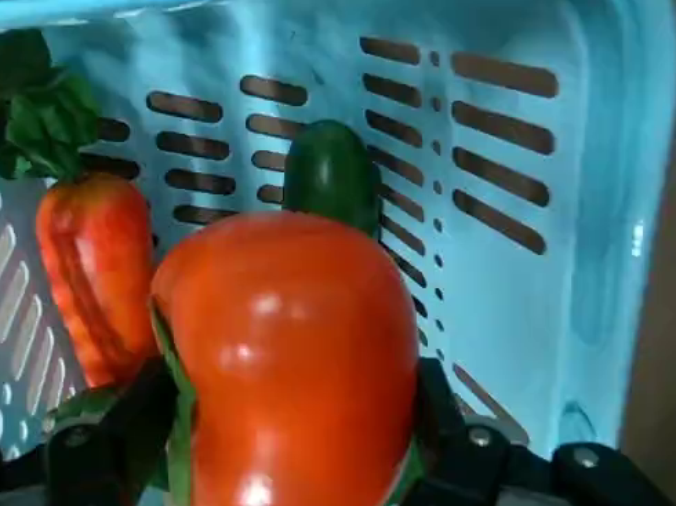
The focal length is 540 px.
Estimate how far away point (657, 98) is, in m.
0.124
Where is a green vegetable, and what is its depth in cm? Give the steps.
Location: (333, 174)
Endpoints: (287, 157), (378, 187)
Apparent size = √((378 − 287)² + (187 − 157)²) = 96 px
Actual size ≈ 4.3 cm
Distance from the camera = focal length × actual size / apparent size = 540 × 4.3 / 96 = 24.2 cm
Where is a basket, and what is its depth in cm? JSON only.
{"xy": [544, 128], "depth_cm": 15.0}
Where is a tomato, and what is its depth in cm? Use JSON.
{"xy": [284, 350], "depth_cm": 11.3}
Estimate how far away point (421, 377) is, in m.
0.131
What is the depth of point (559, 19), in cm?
12.8
